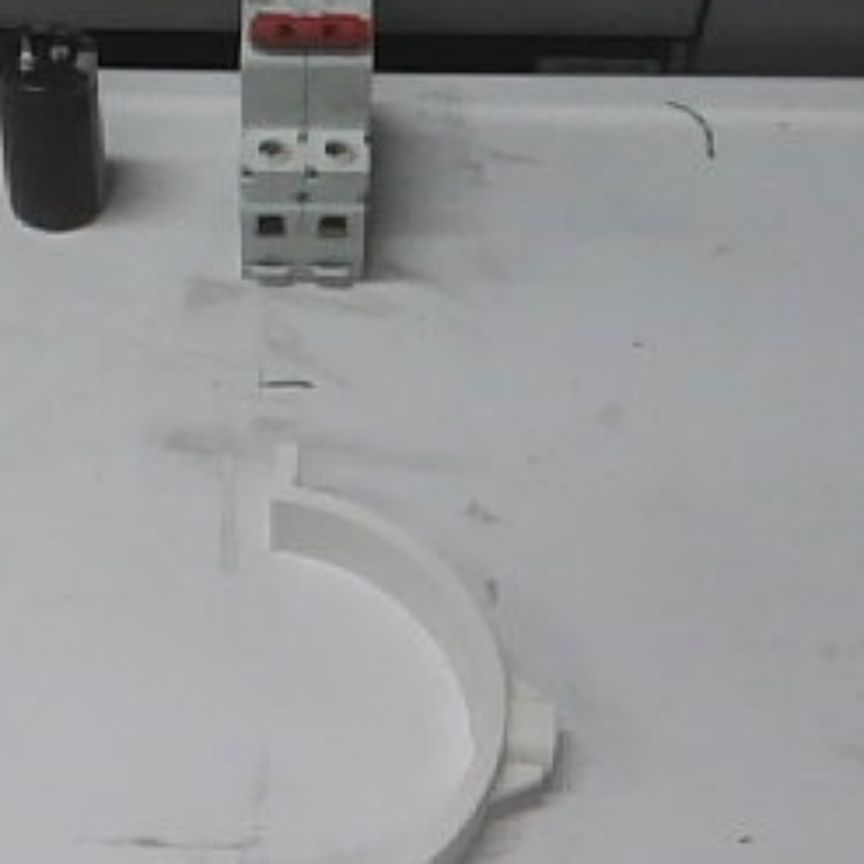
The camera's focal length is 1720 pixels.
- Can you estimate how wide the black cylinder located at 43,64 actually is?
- about 0.028 metres
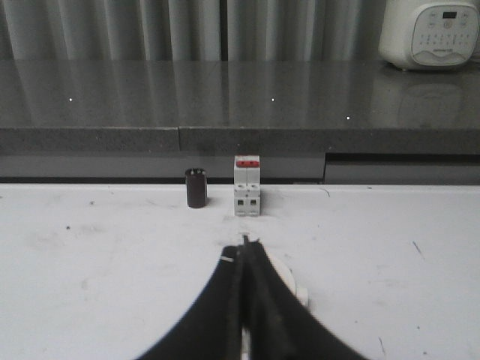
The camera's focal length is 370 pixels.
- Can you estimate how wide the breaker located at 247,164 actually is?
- about 0.034 metres
